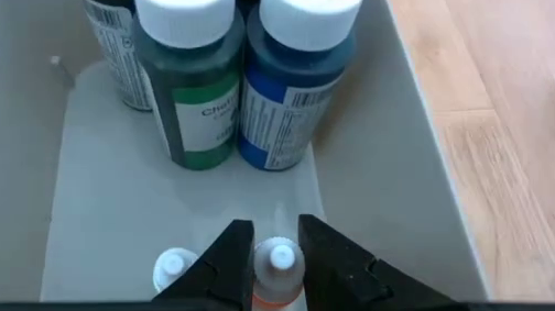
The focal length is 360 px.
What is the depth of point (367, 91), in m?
0.128
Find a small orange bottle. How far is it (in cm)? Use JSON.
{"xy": [279, 259], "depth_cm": 8.8}
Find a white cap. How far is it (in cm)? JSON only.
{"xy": [308, 15], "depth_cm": 8.9}
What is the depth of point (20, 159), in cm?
13.9
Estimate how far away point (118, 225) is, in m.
0.158
